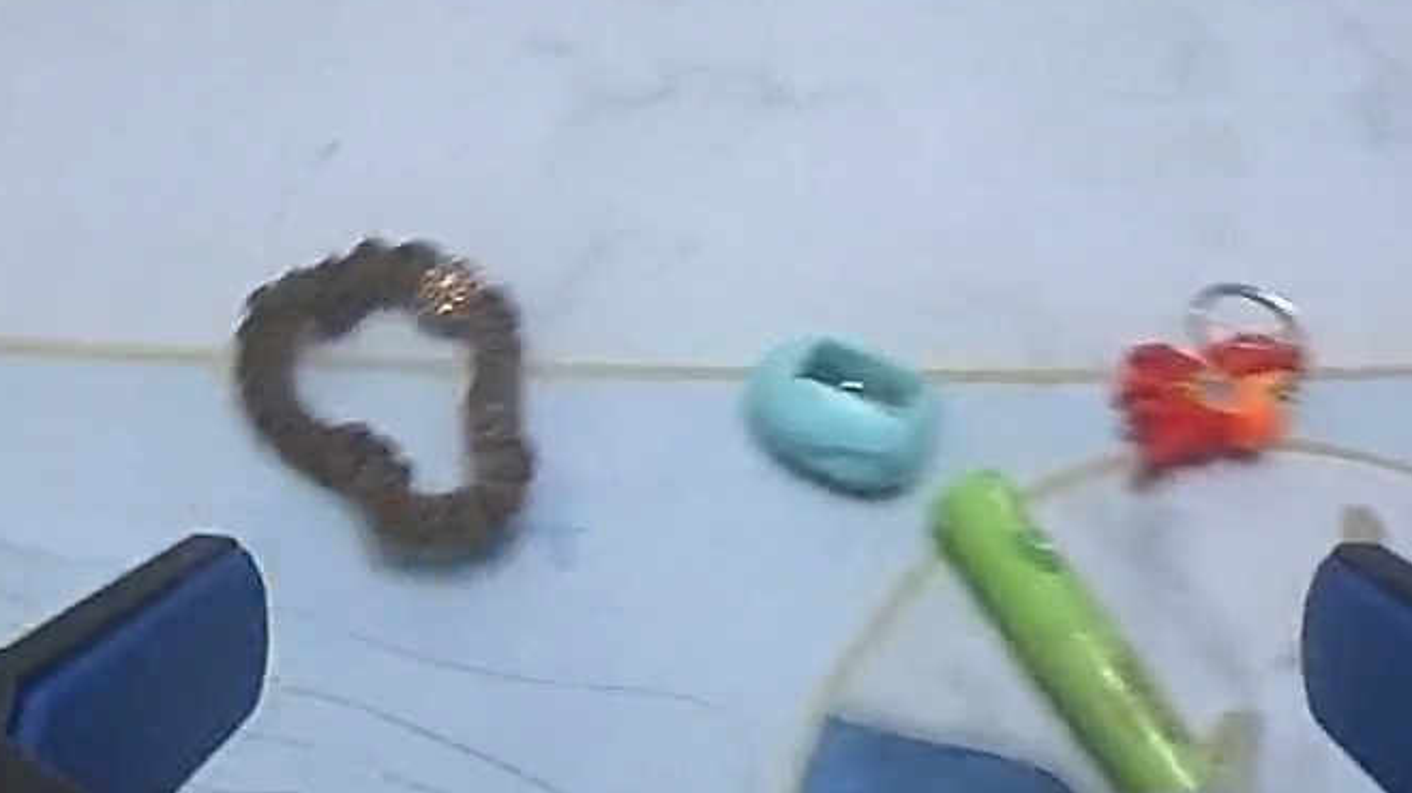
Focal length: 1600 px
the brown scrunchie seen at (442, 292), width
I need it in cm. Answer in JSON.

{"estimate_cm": 5.6}

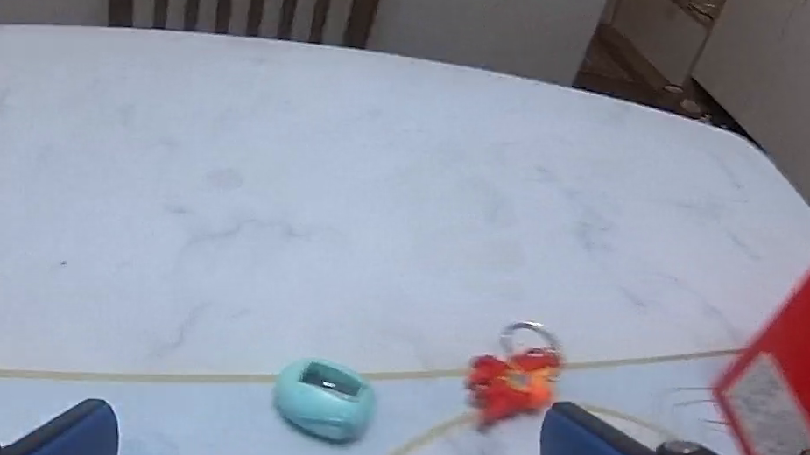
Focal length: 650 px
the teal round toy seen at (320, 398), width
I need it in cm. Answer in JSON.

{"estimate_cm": 3.9}

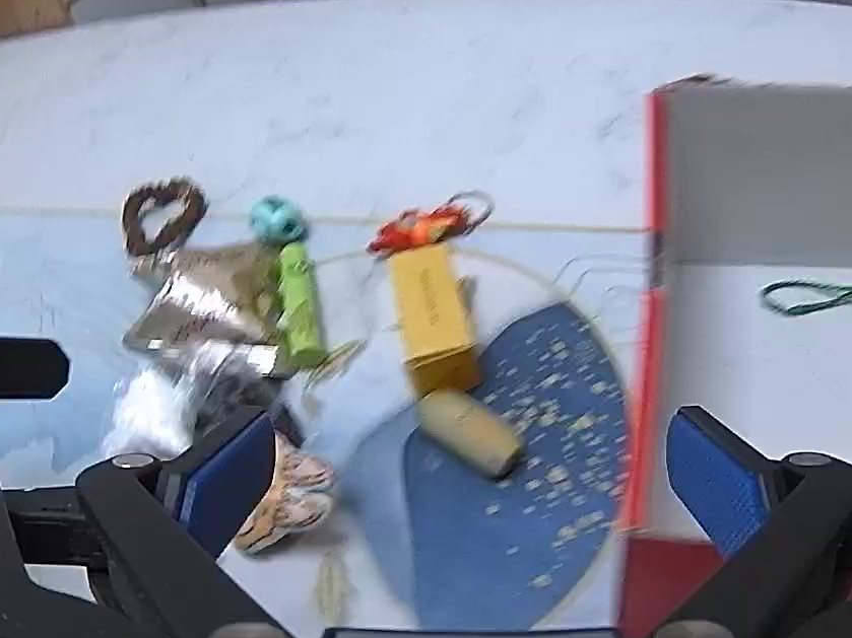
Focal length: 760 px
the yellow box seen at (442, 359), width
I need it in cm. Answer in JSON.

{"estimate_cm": 3.1}

